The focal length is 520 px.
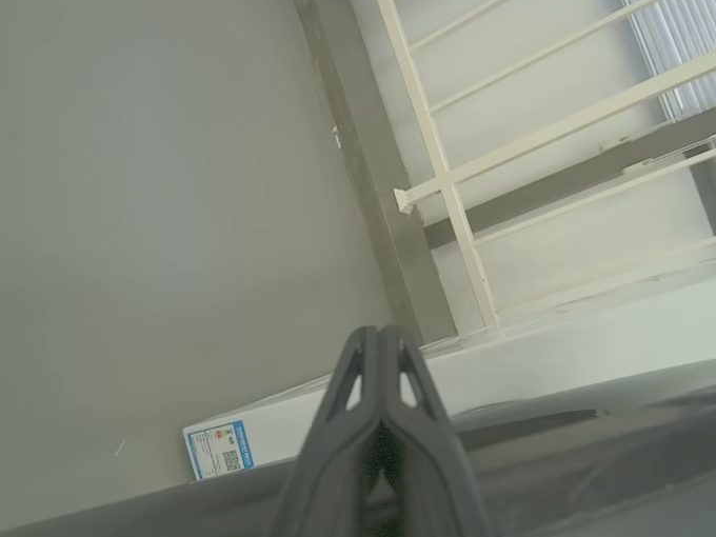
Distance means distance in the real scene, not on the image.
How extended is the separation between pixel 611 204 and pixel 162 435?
3.569 feet

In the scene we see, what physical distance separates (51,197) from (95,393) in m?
0.28

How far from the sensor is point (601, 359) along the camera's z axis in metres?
0.43

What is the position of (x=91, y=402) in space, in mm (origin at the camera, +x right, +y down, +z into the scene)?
(-355, 181, 688)

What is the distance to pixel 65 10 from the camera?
32.80 inches

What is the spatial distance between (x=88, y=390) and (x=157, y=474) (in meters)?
0.15

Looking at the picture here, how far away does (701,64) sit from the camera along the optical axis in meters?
1.08

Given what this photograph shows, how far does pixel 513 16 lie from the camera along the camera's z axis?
4.390 feet

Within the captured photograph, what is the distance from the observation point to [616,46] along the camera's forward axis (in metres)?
1.23

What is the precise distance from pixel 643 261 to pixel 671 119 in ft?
1.09

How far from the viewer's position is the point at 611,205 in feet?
3.99

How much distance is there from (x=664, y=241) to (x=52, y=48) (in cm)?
126.7

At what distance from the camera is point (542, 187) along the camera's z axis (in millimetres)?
1284

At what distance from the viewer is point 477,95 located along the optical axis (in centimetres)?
137.9

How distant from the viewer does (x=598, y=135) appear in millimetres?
1222

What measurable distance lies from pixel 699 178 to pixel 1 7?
1.34 metres

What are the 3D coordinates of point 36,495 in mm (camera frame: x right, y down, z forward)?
(-373, 265, 591)

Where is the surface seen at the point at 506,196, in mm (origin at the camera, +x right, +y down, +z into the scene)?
(390, -183, 1323)
